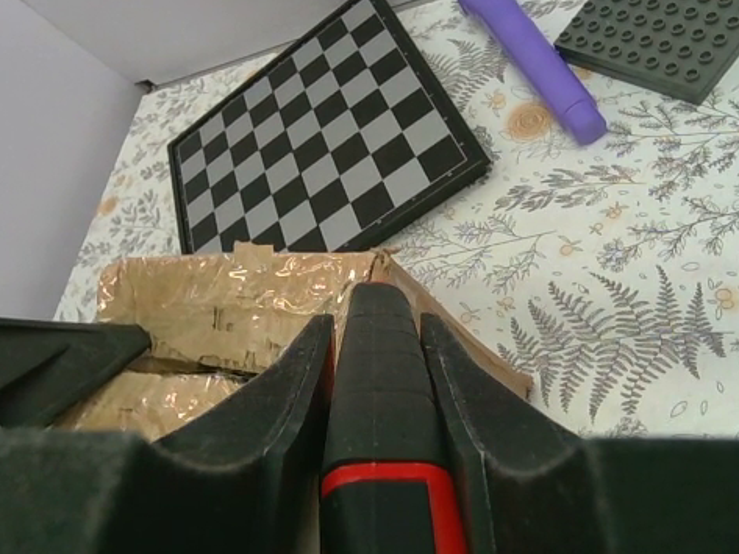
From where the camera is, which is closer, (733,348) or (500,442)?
(500,442)

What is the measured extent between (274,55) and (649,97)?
468mm

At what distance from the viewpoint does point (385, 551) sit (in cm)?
7.0

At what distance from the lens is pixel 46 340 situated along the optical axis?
0.29m

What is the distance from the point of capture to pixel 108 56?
2.886 feet

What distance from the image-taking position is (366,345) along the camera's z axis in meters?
0.12

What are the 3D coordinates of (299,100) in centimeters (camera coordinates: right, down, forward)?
(-7.4, -18.7, 64.5)

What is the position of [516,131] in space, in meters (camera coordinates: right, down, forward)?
(0.122, -0.121, 0.503)

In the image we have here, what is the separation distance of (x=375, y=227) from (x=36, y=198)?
1.731 feet

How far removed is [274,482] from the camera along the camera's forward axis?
68 millimetres

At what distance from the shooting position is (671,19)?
44.2 centimetres

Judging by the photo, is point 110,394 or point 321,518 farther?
point 110,394

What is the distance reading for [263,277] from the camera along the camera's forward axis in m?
0.27

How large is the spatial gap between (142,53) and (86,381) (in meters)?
0.69

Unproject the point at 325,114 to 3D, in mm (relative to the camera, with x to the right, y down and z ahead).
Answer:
(-44, -163, 611)

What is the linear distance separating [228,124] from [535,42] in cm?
36.3

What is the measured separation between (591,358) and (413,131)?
9.92 inches

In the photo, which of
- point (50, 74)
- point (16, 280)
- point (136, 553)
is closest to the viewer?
point (136, 553)

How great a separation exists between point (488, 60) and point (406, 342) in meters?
0.49

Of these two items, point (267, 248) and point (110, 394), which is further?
point (110, 394)

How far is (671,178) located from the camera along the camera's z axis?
415 millimetres

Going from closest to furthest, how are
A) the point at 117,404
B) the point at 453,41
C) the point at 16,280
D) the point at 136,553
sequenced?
1. the point at 136,553
2. the point at 117,404
3. the point at 453,41
4. the point at 16,280

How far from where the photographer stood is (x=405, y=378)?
0.11 metres
